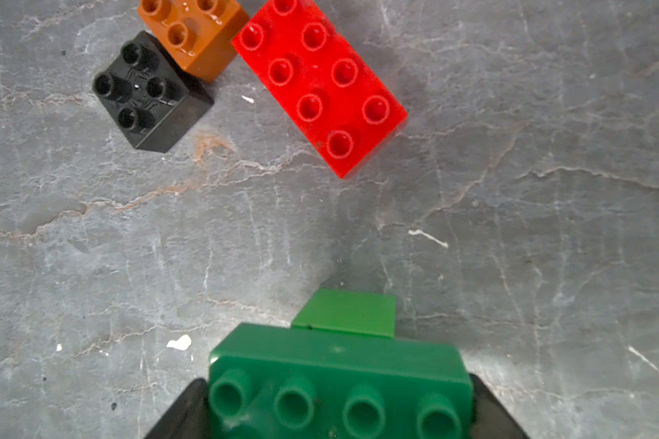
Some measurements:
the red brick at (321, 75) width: 3.1 cm.
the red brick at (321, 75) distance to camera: 12.6 cm.
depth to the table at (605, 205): 12.7 cm.
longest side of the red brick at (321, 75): 6.4 cm.
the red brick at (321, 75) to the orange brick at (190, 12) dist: 5.7 cm.
